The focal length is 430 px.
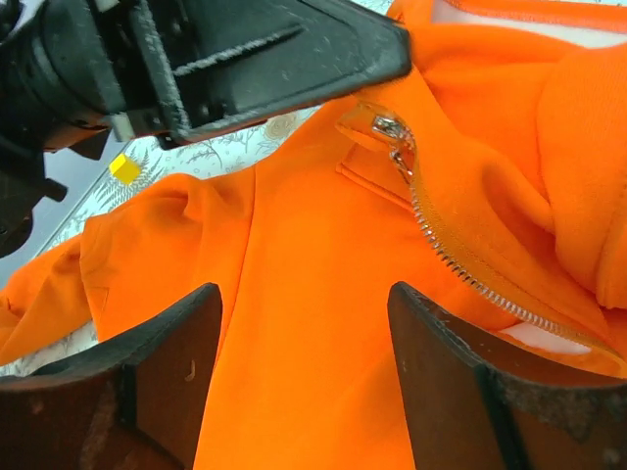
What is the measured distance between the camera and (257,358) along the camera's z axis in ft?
1.013

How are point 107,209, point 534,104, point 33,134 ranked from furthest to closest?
point 107,209
point 33,134
point 534,104

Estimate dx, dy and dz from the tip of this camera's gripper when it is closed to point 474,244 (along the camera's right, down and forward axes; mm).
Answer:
(55, -17, -12)

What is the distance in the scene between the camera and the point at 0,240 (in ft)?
0.705

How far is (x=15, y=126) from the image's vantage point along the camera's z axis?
204mm

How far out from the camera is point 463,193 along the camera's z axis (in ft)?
0.433

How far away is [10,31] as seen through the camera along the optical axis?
0.610 ft

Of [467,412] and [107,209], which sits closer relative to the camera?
[467,412]

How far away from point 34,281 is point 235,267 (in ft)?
0.965

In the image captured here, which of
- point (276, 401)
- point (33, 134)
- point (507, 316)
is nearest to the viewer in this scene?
point (33, 134)

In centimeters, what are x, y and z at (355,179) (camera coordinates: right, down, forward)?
(3.3, -4.5, 34.4)

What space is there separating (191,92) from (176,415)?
11.1cm

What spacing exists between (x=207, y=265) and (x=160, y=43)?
0.768 feet

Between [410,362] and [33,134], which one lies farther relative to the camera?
[33,134]

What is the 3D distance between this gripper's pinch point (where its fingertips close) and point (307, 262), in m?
0.179

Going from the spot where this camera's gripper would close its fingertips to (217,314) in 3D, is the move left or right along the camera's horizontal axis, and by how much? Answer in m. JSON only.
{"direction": "left", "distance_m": 0.029}

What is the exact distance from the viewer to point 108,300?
391mm

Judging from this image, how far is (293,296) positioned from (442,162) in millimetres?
207

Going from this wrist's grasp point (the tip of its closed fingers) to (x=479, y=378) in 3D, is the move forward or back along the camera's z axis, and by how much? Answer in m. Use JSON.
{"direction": "back", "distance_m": 0.078}

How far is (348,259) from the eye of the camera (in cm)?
31.3

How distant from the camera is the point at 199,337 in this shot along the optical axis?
0.118 metres

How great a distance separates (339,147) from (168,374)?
29.8 cm

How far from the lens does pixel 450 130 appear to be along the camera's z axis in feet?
0.437

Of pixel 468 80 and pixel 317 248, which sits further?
pixel 317 248

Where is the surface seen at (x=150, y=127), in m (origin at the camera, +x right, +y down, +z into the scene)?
(-0.060, -0.039, 0.153)

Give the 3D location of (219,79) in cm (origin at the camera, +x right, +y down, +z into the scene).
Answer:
(-3.5, -5.8, 15.8)

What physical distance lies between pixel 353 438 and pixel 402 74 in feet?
0.646
